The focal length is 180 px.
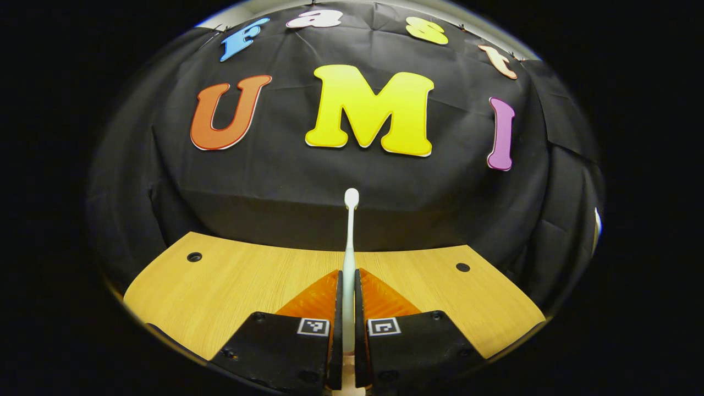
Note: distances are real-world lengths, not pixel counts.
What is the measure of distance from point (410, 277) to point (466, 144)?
1.466ft

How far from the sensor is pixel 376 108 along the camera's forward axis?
388mm

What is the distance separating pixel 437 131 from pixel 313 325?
20.16 inches

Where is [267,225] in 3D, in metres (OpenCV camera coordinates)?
(-0.230, 0.073, 0.447)

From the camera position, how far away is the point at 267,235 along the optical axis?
17.97 inches

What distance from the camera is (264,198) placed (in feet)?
1.383

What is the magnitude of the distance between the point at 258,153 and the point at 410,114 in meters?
0.417

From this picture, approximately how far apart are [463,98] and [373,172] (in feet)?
1.354

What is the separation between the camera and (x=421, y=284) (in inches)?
14.27

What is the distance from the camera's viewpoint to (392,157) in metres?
0.424

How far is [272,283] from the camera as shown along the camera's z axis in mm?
322

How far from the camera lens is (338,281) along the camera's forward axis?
0.122 metres

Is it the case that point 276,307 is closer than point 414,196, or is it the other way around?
point 276,307

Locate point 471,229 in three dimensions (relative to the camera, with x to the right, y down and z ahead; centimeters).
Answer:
(43.6, 11.1, 52.0)

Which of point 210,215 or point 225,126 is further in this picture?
point 210,215

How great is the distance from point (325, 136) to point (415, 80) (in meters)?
0.327

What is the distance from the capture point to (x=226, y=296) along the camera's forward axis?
0.243m

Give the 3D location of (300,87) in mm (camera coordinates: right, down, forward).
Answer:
(-140, -361, 375)

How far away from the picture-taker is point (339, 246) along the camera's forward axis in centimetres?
48.3

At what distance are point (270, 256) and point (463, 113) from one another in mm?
725

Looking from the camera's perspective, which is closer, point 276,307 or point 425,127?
point 276,307
